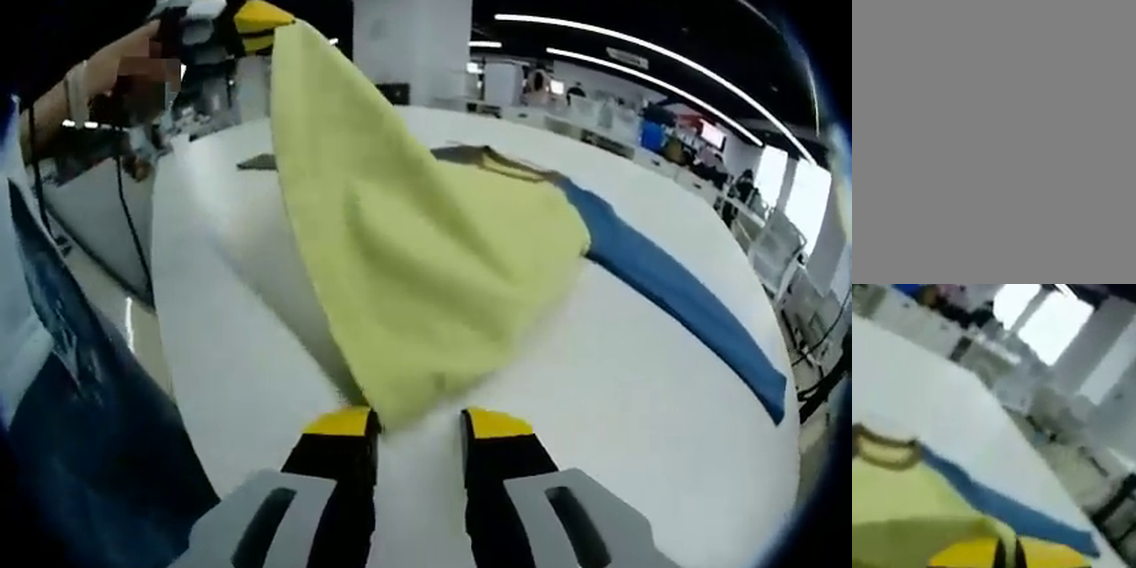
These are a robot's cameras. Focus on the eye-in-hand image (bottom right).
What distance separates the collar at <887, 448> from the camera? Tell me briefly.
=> Around 0.44 m.
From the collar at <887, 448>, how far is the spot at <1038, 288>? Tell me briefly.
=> My estimate is 6.43 m.
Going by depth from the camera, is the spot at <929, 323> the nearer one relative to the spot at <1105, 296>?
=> yes
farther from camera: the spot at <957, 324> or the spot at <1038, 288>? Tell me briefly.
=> That would be the spot at <1038, 288>.
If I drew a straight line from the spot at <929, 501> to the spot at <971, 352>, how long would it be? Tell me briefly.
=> They're about 3.74 m apart.
